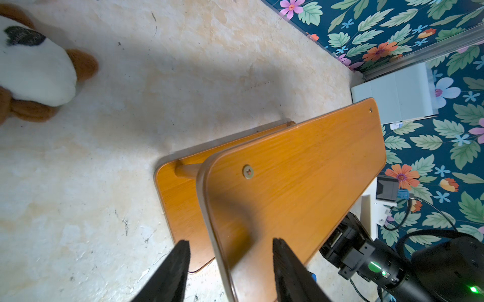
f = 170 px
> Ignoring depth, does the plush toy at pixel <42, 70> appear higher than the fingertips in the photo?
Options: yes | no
yes
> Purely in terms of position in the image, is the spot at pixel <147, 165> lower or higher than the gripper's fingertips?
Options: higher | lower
higher
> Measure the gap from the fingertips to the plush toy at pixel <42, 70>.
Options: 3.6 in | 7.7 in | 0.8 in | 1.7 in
7.7 in
